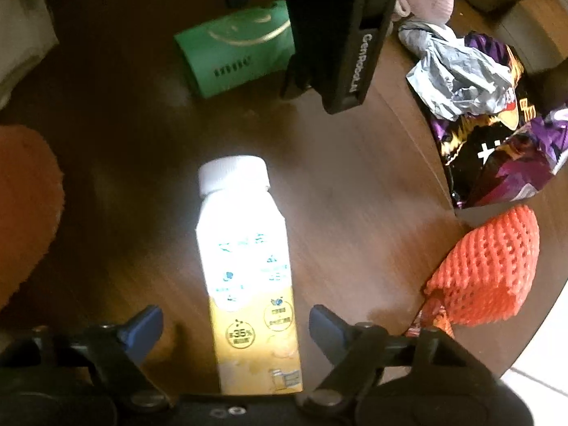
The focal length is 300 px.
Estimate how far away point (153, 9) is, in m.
0.18
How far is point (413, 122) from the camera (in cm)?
19.7
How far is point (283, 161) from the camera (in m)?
0.20
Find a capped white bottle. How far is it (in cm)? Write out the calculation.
Location: (245, 272)
Opposite edges: (205, 281), (290, 271)
Apparent span = sqrt((290 - 205)^2 + (281 - 271)^2) = 86 px
Real span ≈ 4.6 cm
Depth = focal length * real span / apparent span = 300 * 4.6 / 86 = 16.0 cm
